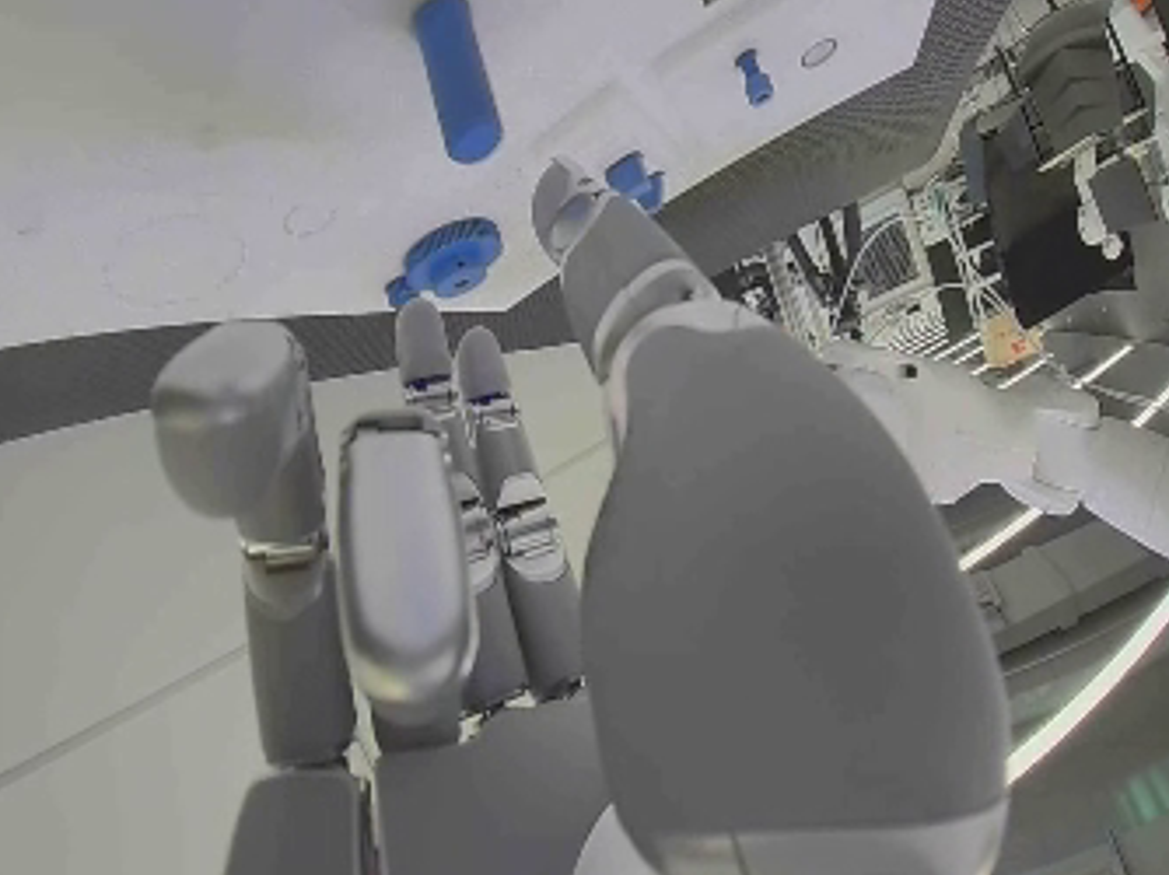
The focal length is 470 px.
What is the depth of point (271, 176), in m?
0.14
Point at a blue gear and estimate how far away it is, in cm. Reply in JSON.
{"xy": [449, 253], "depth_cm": 25.6}
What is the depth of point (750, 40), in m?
0.19
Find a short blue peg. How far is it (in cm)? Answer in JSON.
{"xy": [449, 75], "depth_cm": 10.9}
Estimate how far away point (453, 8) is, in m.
0.11
